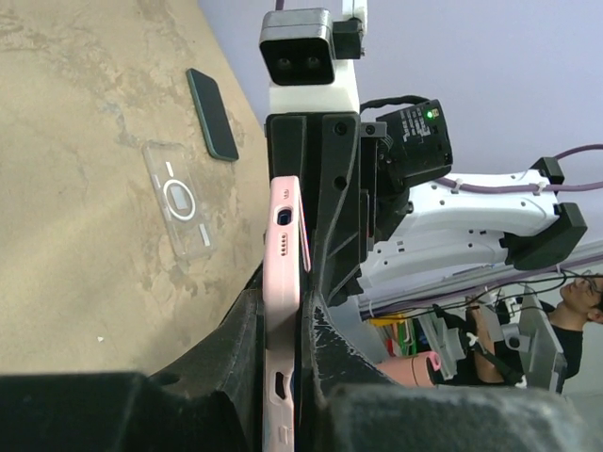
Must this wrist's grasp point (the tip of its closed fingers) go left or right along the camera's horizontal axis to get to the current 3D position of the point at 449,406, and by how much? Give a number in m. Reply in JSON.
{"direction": "right", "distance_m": 0.017}

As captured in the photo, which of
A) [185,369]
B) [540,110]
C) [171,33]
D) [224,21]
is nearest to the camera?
[185,369]

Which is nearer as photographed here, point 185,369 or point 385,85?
point 185,369

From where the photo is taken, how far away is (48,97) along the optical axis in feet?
1.291

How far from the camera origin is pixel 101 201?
410 mm

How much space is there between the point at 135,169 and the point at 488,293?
0.772 metres

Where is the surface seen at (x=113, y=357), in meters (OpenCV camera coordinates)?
(-0.172, 0.120, 0.370)

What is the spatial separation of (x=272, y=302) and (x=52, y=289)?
29.2 cm

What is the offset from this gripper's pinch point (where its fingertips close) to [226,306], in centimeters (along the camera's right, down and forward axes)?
(-9.3, 8.0, 38.7)

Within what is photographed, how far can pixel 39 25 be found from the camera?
16.12 inches

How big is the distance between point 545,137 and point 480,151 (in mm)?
108

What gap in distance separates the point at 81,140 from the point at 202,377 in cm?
41.3

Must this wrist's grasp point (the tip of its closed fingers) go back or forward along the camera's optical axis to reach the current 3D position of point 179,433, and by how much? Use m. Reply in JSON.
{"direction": "back", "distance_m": 0.100}

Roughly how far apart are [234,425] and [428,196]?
371mm

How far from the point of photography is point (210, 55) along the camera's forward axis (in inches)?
27.80

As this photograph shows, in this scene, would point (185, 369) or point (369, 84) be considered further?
point (369, 84)

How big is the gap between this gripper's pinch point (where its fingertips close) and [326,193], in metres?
0.100

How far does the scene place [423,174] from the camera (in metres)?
0.334

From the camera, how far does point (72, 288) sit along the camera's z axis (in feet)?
1.166

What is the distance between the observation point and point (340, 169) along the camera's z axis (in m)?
0.239

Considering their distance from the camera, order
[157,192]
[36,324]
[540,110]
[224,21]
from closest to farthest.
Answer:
[36,324]
[157,192]
[540,110]
[224,21]

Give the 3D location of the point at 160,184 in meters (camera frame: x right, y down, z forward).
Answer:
(-0.172, -0.051, 0.496)

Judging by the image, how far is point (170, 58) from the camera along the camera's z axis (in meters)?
0.595

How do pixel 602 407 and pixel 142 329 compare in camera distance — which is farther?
pixel 602 407

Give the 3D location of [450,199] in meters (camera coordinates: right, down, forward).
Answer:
(0.153, -0.027, 0.412)

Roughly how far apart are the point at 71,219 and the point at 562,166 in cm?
76.0

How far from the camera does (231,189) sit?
24.83 inches
